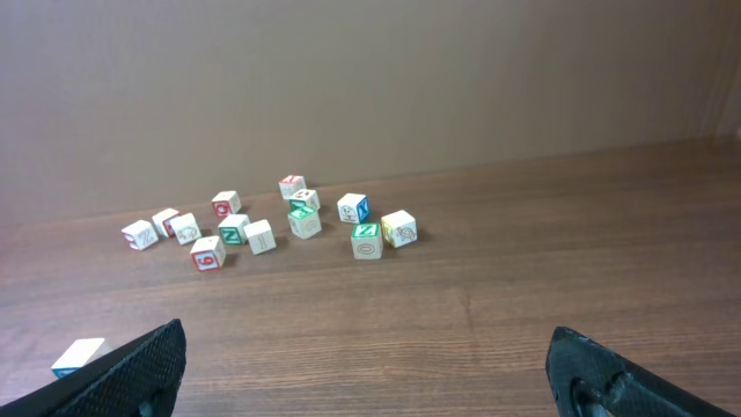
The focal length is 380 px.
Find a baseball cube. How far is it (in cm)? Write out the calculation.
Pixel: (206, 253)
Edges: (206, 238), (209, 269)
Size in the image = √((209 - 206)² + (269 - 238)²) = 31 px
Real size ≈ 3.8 cm
Depth = focal length × real size / size in the image = 380 × 3.8 / 31 = 46.6 cm
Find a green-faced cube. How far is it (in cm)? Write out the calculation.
Pixel: (366, 239)
Edges: (367, 224), (367, 258)
Size in the image = 258 - 224 = 34 px
Real size ≈ 4.0 cm
Depth = focal length × real size / size in the image = 380 × 4.0 / 34 = 44.7 cm
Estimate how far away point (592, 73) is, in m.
0.550
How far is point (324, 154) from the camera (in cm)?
61.7
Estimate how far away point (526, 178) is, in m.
0.553
